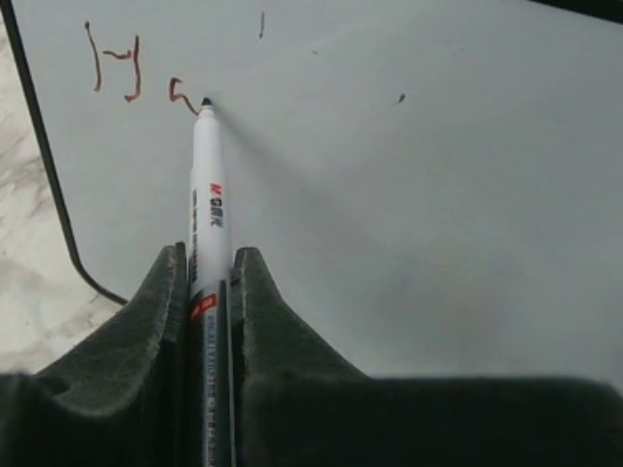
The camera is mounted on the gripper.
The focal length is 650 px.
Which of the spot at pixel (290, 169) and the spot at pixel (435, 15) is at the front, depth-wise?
Going with the spot at pixel (435, 15).
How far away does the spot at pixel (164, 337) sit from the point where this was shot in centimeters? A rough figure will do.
9 cm or so.
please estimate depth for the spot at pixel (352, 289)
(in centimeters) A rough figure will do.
It's roughly 22 cm from the lens.
